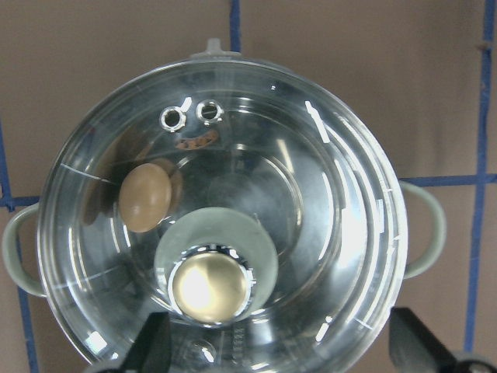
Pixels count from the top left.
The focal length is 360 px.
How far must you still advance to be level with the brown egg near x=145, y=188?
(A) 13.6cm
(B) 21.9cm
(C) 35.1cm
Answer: A
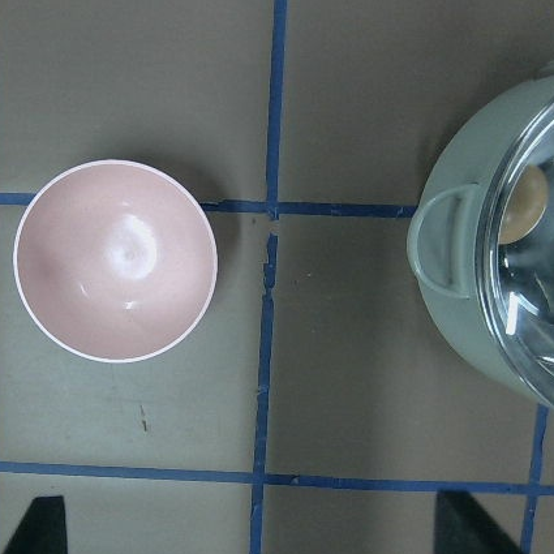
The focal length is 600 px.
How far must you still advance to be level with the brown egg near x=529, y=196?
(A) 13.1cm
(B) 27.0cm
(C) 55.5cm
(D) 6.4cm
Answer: B
